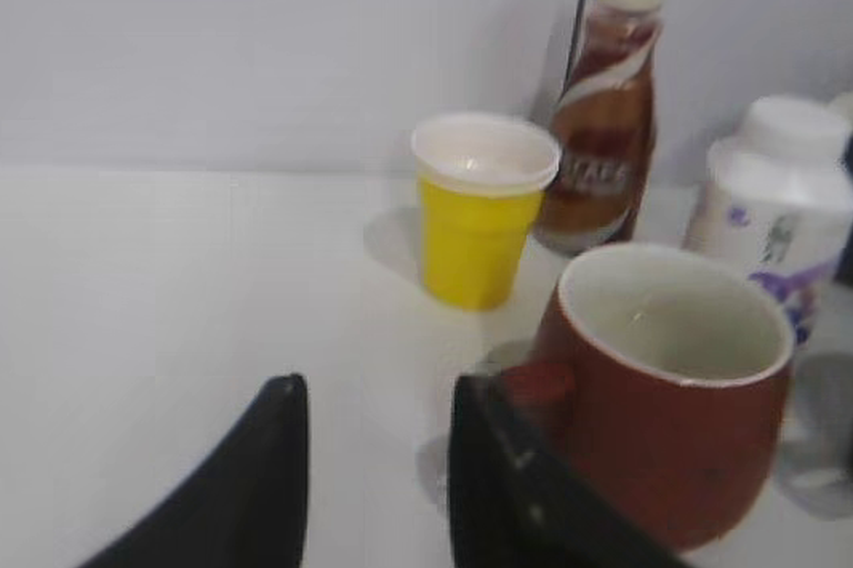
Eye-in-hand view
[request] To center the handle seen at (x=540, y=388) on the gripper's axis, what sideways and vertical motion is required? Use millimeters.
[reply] It's 56mm to the right and 70mm down in the gripper's frame.
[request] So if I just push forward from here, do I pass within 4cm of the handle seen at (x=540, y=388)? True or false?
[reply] False
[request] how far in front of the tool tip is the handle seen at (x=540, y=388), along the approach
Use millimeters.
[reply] Still 127mm.
